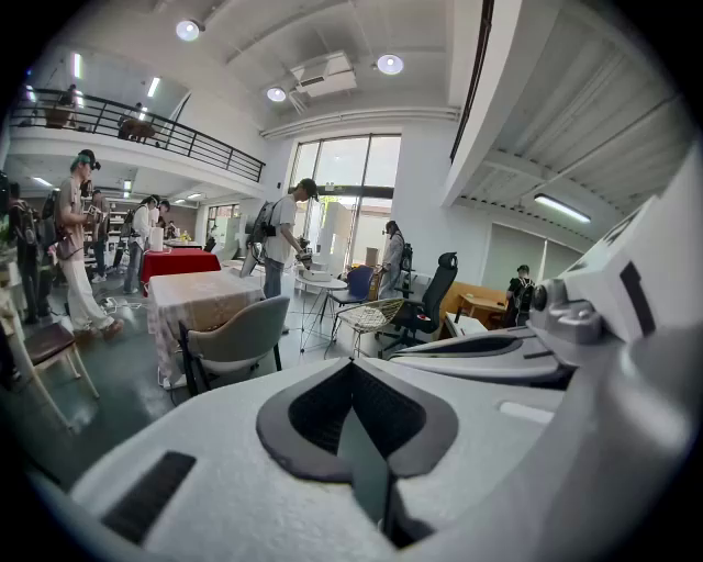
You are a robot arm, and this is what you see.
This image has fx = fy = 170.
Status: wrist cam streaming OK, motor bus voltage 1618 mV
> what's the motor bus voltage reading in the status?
The motor bus voltage reads 1618 mV.
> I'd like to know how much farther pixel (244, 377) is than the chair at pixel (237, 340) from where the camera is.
approx. 0.51 metres
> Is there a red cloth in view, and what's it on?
yes, draped over a table
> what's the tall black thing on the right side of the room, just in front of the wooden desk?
It's a black office chair with a high back.
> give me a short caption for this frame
Fisheye view of people working among tables and chairs in a bright, high-ceilinged room with a balcony.
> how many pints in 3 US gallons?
24 pints
